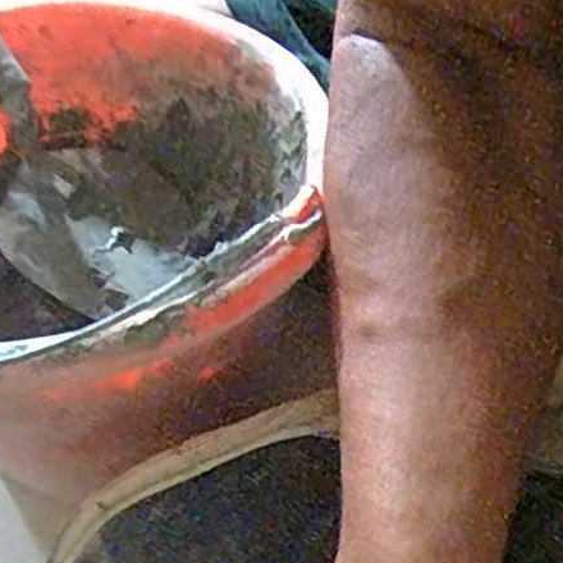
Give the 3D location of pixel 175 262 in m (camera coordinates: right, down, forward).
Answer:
(-0.053, -0.008, 0.454)

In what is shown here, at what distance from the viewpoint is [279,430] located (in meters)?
0.33

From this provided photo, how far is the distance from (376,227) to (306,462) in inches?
3.92

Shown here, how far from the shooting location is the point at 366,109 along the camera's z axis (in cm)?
31.2

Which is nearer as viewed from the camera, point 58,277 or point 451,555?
point 451,555

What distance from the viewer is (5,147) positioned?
0.48m

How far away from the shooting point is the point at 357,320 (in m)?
0.30

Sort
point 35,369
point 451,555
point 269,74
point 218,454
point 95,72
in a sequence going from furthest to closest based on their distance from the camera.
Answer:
point 95,72 > point 269,74 > point 218,454 > point 35,369 > point 451,555

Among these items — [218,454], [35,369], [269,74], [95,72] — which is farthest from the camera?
[95,72]

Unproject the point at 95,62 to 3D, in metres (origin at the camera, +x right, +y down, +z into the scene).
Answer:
(-0.092, -0.108, 0.462)

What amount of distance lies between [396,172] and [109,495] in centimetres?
15.5

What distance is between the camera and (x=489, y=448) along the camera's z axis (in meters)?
0.28

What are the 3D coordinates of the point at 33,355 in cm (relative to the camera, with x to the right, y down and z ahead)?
(-8.0, 2.5, 28.6)

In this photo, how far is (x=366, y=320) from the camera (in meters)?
0.30

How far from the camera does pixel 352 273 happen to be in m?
0.31

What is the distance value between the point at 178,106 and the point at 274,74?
0.07 meters

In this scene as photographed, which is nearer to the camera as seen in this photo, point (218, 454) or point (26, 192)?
point (218, 454)

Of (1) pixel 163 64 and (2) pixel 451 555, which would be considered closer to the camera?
(2) pixel 451 555

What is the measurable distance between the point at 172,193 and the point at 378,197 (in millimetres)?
182

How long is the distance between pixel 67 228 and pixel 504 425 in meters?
0.26

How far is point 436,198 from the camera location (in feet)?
0.97

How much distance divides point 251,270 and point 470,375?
0.289 feet

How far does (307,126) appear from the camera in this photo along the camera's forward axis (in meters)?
0.38
